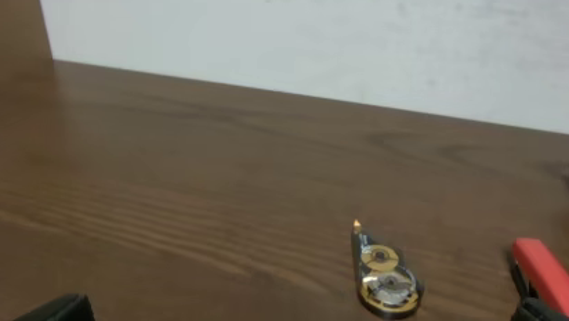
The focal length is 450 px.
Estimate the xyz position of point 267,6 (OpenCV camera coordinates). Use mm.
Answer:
(-22, -202, 589)

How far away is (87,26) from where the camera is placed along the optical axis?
67.9 cm

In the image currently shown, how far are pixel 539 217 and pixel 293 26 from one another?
0.371 metres

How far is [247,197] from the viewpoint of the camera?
0.424 metres

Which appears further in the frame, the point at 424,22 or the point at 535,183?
the point at 424,22

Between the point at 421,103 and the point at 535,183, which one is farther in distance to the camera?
the point at 421,103

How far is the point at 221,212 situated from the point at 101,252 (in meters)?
0.103

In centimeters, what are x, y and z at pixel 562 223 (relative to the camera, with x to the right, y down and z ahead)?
(25.7, 5.8, 40.3)

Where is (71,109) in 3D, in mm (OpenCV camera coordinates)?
(-267, -63, 569)

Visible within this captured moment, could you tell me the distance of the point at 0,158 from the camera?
18.42 inches

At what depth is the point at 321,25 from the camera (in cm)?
58.2

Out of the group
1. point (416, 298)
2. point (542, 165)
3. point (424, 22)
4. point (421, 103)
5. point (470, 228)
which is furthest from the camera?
point (421, 103)

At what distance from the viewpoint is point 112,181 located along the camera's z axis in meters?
0.437

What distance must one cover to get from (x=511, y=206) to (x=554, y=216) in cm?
3.9

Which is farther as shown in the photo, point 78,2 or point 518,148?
point 78,2

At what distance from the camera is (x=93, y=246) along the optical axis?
0.360 m

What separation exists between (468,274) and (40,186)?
389mm

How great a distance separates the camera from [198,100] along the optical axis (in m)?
0.607

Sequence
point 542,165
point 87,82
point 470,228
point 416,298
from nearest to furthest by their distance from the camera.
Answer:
point 416,298 → point 470,228 → point 542,165 → point 87,82

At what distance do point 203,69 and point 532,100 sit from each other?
446mm

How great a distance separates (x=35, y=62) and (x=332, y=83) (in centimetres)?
45.4

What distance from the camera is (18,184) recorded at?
43.0cm

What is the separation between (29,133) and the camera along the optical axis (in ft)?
1.693
